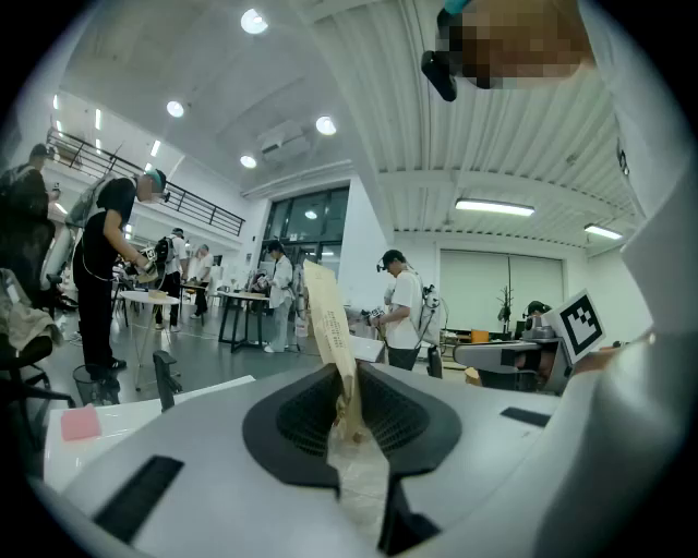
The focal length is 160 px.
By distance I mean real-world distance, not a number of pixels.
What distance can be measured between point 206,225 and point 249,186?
234.9 cm

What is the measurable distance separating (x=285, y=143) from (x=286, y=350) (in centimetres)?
544.8

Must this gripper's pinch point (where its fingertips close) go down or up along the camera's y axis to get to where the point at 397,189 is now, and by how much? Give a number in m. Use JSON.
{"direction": "up", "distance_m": 1.453}

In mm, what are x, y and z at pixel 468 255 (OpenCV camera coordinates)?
(2802, -587, 3351)

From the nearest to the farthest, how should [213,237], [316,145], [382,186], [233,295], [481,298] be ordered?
[233,295], [382,186], [481,298], [316,145], [213,237]

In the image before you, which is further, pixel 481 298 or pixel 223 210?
pixel 223 210

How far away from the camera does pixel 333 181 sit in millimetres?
4852

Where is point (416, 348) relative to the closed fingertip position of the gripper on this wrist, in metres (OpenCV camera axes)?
(0.553, 0.509, 1.151)

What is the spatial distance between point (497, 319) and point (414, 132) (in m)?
3.946

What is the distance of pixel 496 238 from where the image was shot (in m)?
3.038

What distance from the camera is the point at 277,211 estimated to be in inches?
233.51

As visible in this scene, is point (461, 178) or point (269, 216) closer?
point (461, 178)

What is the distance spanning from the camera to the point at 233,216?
554.1 cm

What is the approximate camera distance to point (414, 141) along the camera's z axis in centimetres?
146.3

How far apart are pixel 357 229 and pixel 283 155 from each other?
353.8cm

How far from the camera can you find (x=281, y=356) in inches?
80.98

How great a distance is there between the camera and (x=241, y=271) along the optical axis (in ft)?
17.884

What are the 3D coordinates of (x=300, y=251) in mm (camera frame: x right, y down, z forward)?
(-1547, -952, 5178)

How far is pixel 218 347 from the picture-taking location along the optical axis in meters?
1.822

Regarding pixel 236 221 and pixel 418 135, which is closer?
pixel 418 135

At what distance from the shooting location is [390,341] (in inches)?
51.95

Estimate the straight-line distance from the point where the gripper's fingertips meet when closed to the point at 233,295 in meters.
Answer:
2.271

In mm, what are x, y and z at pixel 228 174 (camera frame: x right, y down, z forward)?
(-4560, -4037, 4839)

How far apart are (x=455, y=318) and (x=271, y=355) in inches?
143.36

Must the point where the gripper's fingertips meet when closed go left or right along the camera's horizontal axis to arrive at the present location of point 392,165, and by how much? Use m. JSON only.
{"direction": "right", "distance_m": 0.566}

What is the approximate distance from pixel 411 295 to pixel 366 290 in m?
2.546

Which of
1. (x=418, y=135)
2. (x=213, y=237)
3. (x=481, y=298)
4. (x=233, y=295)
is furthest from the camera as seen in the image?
(x=213, y=237)
